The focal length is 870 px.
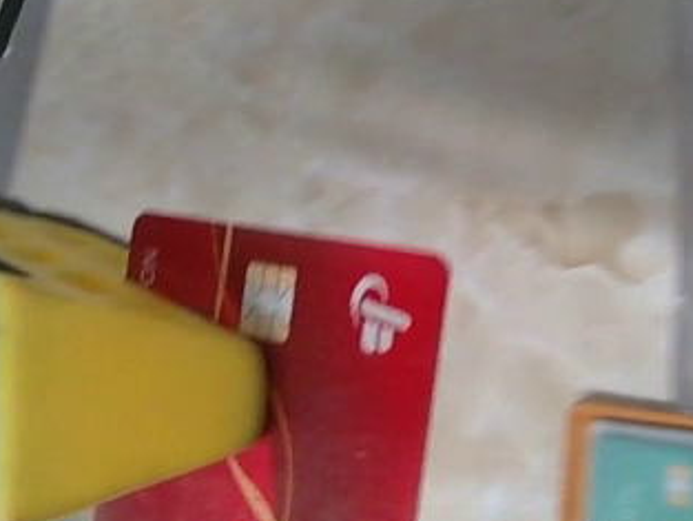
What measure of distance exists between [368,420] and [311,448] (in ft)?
0.04

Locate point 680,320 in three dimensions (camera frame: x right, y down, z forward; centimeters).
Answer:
(9.7, 1.7, 24.7)

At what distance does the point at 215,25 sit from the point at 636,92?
27.1 centimetres

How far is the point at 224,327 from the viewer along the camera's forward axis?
0.444ft

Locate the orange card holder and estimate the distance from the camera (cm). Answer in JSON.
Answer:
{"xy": [687, 422], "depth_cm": 24.0}

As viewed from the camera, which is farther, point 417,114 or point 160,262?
point 417,114

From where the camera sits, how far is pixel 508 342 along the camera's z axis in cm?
29.6

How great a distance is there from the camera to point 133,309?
12.7cm

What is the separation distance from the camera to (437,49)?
0.34 meters

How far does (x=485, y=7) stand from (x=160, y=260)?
21.8cm

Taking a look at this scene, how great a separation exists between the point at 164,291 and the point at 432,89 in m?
0.22

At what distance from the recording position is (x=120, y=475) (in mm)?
124

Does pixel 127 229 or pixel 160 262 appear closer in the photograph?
pixel 160 262

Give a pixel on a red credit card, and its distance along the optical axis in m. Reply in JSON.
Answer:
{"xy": [308, 413], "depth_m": 0.131}

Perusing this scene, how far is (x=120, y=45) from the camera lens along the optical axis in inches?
22.03

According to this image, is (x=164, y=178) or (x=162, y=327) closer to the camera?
(x=162, y=327)

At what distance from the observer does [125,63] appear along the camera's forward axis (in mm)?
554

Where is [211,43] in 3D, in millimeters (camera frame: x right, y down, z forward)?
(-72, -117, 474)

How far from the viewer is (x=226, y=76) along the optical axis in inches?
18.02

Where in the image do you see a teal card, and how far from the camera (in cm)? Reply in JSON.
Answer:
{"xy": [685, 502], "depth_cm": 23.0}
